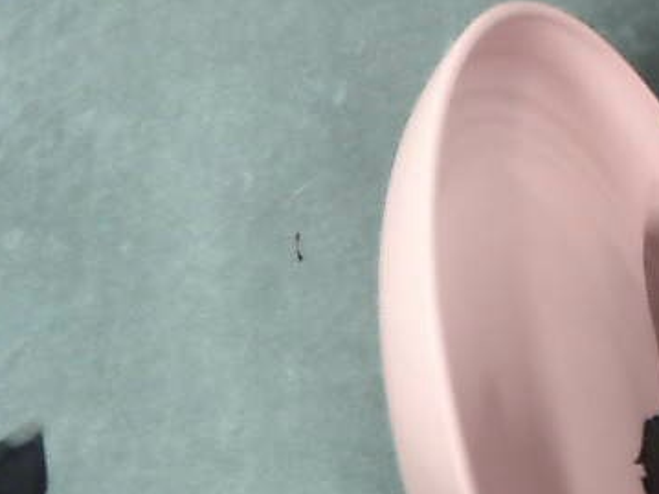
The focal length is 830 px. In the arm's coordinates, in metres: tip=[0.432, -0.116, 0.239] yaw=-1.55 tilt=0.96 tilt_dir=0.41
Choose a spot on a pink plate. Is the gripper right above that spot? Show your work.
Pink plate: pixel (558, 302)
Where the gripper would land: (401, 471)
Error right in the picture: about 0.013 m
Error up in the picture: about 0.055 m
Picture right, in the arm's axes = (cos(yaw), sin(yaw)) = (cos(-1.55), sin(-1.55)) = (0.021, -1.000)
Picture up, in the arm's axes = (-sin(yaw), cos(yaw)) = (1.000, 0.021)
Move = error right * picture right + error up * picture up = 0.013 * (0.021, -1.000) + 0.055 * (1.000, 0.021) = (0.055, -0.012) m
New position = tip + move = (0.432, -0.116) + (0.055, -0.012) = (0.487, -0.128) m
Distance to move = sqrt(0.055^2 + (-0.012)^2) = 0.056 m
Lined up (within 0.02 m)? 0.056 >= 0.02, so no
